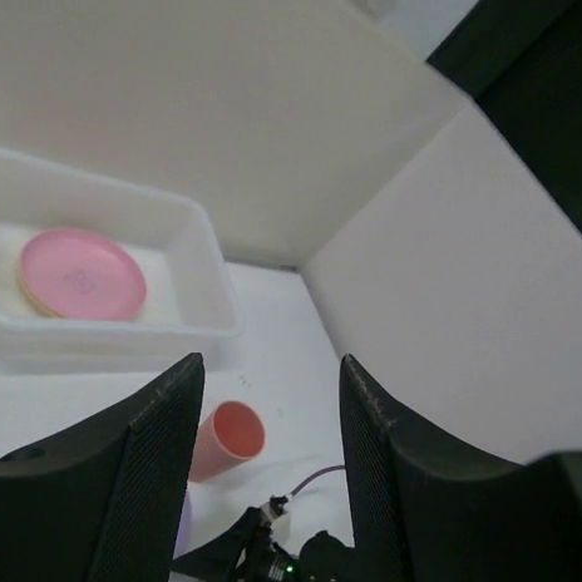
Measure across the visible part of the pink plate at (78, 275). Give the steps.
Actual span ≈ 19.5 cm
Edges: (19, 271), (143, 276)
Span in the image = sqrt((143 - 19)^2 + (276 - 271)^2) = 124 px
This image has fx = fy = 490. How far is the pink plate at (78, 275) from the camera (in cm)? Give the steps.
Depth = focal length * actual span / span in the image = 490 * 19.5 / 124 = 77.1 cm
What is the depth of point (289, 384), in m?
0.984
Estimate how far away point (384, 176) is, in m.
1.076
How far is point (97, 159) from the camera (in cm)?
78.4
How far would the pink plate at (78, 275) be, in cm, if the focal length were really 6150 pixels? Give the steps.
Depth = focal length * actual span / span in the image = 6150 * 19.5 / 124 = 967.1 cm
